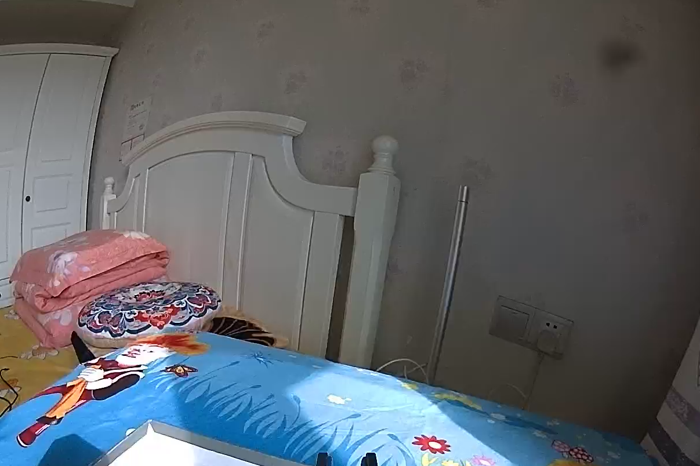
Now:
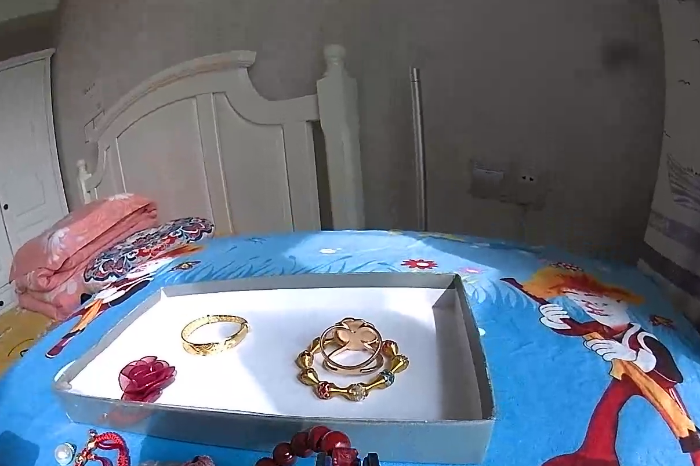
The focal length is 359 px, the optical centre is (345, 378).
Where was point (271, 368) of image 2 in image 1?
out of view
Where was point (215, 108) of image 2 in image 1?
[251, 171]
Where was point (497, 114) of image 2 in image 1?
[536, 251]
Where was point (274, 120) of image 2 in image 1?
[307, 204]
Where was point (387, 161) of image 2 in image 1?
[412, 278]
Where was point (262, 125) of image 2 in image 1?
[293, 206]
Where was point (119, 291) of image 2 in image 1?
[106, 378]
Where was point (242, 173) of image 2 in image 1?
[261, 251]
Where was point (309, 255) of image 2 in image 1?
[316, 401]
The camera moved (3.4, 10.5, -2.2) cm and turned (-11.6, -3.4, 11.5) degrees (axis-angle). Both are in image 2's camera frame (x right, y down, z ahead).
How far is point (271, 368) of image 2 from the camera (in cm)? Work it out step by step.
Match in image 1: out of view, so can't triangulate
Depth by eye ≈ 24.7 cm
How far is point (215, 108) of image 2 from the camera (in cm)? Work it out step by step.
Match in image 1: (251, 171)
Lens distortion: too large to triangulate
Depth by eye ≈ 77.6 cm
